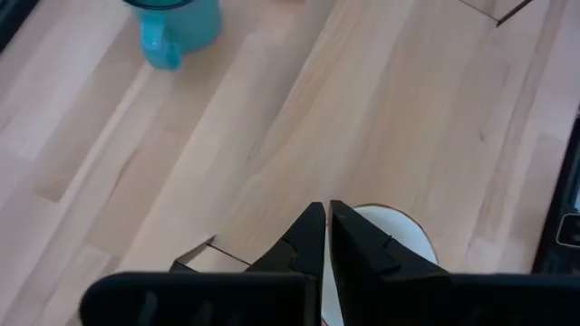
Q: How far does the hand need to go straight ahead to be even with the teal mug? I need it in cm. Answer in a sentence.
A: In the gripper's forward direction, the gap from the tips to the teal mug measures 23.5 centimeters.
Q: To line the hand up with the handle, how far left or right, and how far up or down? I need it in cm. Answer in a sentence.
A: The alignment correction needed for the handle in the tool frame is 14.6 centimeters left and 7.0 centimeters up.
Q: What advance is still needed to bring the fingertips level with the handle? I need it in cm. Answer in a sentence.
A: Along the gripper's pointing direction, the handle lies ahead of the fingertips by 22.4 centimeters.
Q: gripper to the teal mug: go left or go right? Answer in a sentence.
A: To line up with the teal mug, the gripper must shift left.
